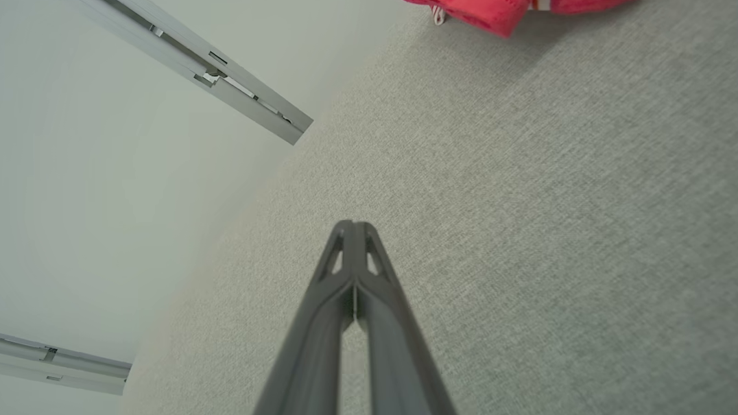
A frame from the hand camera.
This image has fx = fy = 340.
Operator: I'm checking: the spot at (x=530, y=146) further than 9cm from the camera?
Robot: Yes
Operator: I'm checking: the spot at (x=280, y=79) further than 35cm from the camera?
Robot: Yes
Operator: I'm checking: the spot at (x=591, y=240) further than 5.5cm from the camera?
Robot: Yes
Operator: I'm checking: the spot at (x=505, y=240) further than 30cm from the camera?
Robot: No
